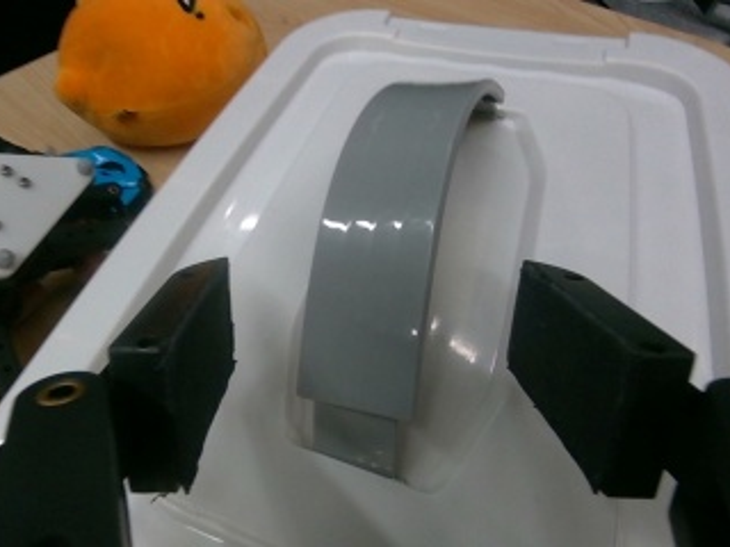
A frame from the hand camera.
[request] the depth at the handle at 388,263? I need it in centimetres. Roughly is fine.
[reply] 10
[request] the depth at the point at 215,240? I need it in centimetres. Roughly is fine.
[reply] 17
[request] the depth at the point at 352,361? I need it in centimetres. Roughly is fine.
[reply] 10
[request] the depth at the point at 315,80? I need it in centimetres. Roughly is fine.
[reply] 22
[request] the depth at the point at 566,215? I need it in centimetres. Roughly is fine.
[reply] 17
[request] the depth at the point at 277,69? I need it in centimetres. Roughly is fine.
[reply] 21
